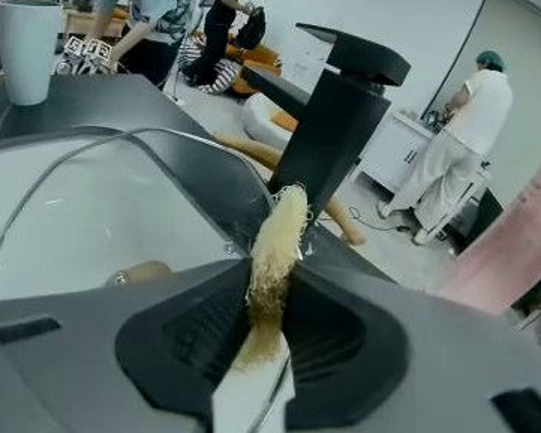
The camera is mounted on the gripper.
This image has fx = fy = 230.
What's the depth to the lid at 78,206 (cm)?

18.4 cm from the camera.

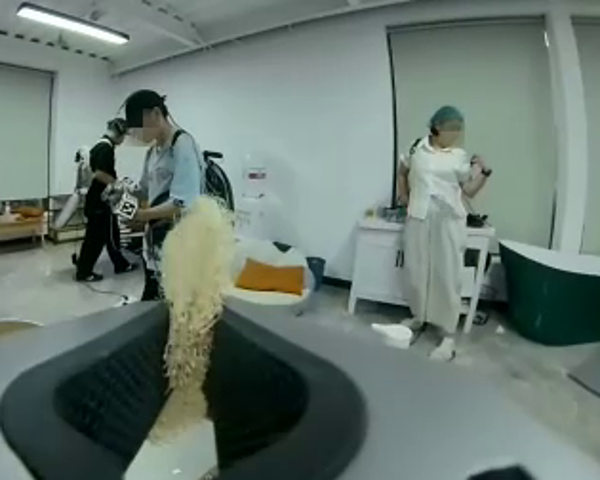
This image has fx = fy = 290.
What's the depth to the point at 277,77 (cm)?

289.1 cm from the camera.

